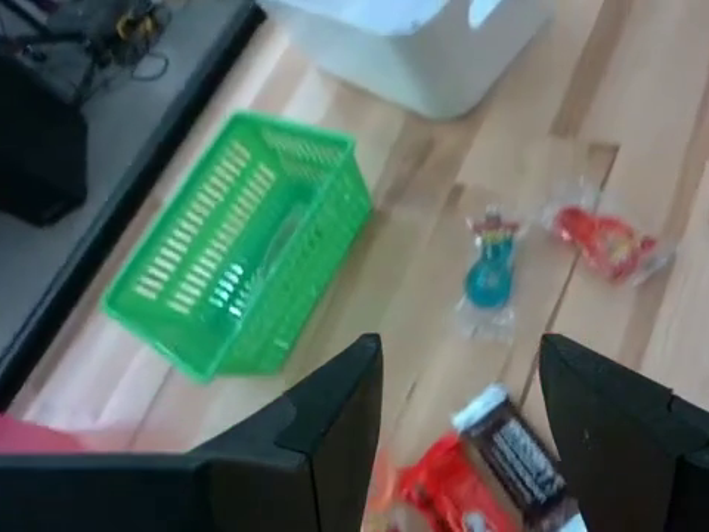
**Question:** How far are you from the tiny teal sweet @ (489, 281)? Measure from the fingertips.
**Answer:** Around 0.151 m, I'd say.

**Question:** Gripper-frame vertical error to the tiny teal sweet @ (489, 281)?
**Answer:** The gripper's vertical error to the tiny teal sweet @ (489, 281), expressed in its own frame, is 0.038 m down.

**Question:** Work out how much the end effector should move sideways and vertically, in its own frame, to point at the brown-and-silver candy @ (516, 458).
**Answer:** Move the gripper 0.033 m right and 0.096 m down.

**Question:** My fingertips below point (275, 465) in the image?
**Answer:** No.

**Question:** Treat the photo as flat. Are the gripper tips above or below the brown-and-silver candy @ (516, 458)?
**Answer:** In the photo, the gripper tips are above the brown-and-silver candy @ (516, 458).

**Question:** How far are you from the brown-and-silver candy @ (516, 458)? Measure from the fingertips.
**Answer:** Around 0.127 m, I'd say.

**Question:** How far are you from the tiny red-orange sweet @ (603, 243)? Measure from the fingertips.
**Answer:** Around 0.160 m, I'd say.

